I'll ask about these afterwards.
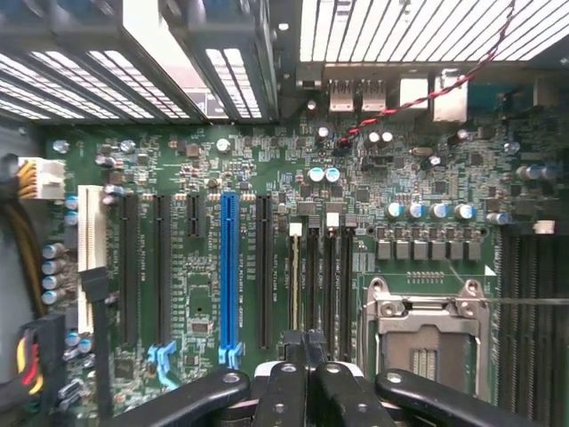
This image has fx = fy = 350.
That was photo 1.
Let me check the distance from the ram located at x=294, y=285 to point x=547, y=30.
Best guess: 0.166 meters.
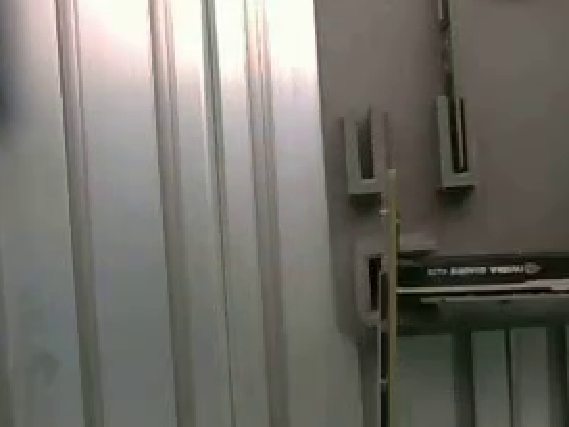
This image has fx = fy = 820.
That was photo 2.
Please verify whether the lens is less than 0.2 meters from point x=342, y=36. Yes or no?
No.
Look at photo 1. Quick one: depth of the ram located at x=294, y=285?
0.205 meters.
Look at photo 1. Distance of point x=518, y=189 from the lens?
The camera is 0.205 meters from point x=518, y=189.
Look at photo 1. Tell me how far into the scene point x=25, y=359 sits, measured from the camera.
It's roughly 0.181 meters from the lens.
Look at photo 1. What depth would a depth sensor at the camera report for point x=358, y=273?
It's about 0.209 meters away.
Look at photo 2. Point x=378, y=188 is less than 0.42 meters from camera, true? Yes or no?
Yes.
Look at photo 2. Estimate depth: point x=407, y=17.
0.340 meters, roughly.
